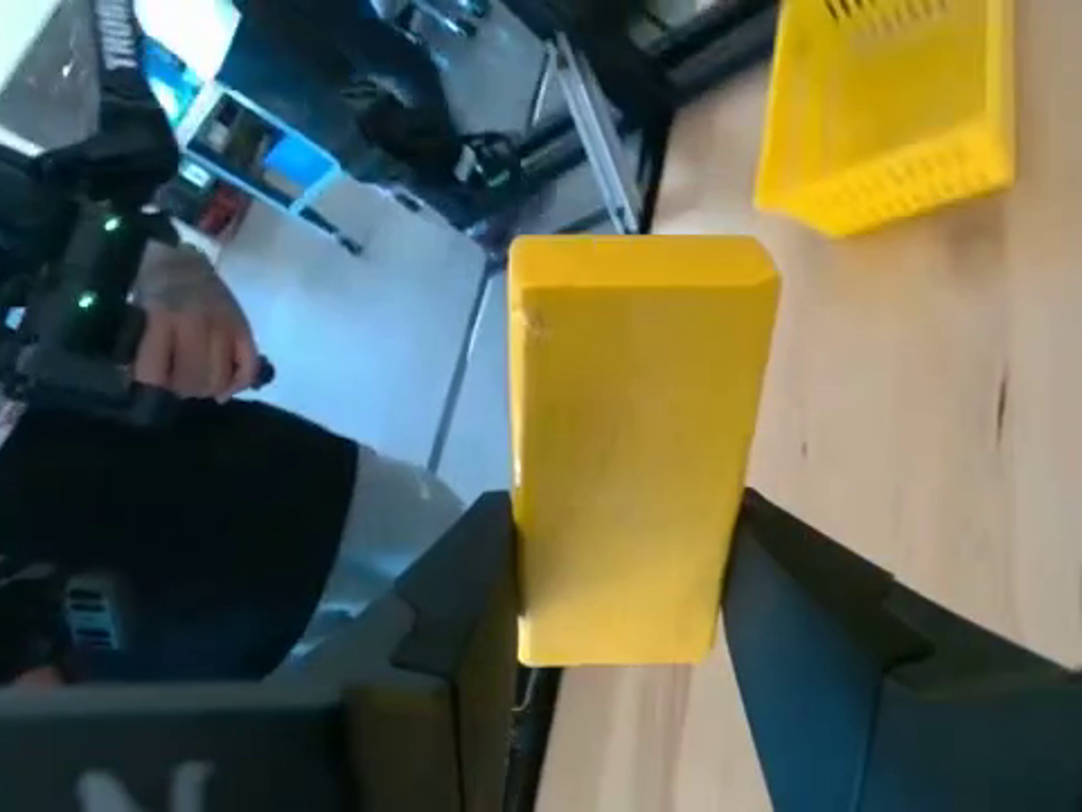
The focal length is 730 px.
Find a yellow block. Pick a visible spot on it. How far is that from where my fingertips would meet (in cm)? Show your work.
Where the fingertips would meet: at (623, 528), depth ~ 10.9 cm
Yellow block: at (641, 447), depth ~ 8.9 cm
Ahead = object depth - fingertip depth = 8.9 - 10.9 = -2.0 cm
Right of the fingertips ~ 0.0 cm
Down from the fingertips ~ -1.3 cm
Total distance = sqrt(ahead**2 + right**2 + down**2) = sqrt((-2.0)**2 + 0.0**2 + (-1.3)**2) = 2.4 cm
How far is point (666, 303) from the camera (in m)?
0.08
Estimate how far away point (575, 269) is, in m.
0.08
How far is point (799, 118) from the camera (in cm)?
38.0
